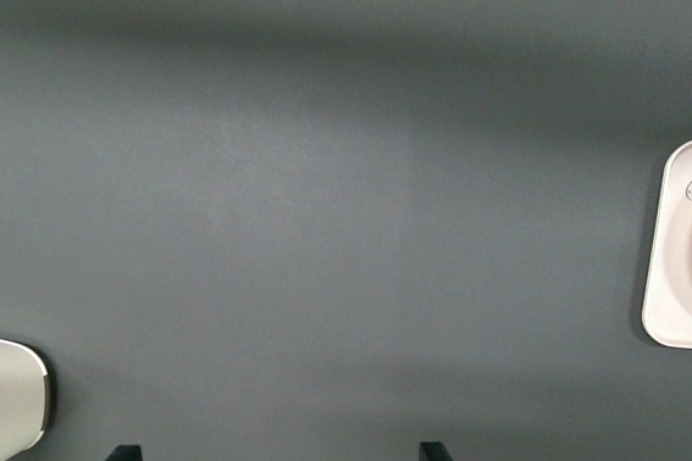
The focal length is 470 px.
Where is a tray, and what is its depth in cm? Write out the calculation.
Location: (665, 304)
Edges: (670, 155), (670, 346)
Apparent size = 346 - 155 = 191 px
Real size: about 20.4 cm
Distance = focal length * real size / apparent size = 470 * 20.4 / 191 = 50.2 cm
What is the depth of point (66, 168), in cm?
54.9
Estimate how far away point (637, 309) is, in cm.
51.3
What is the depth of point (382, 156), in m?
0.519
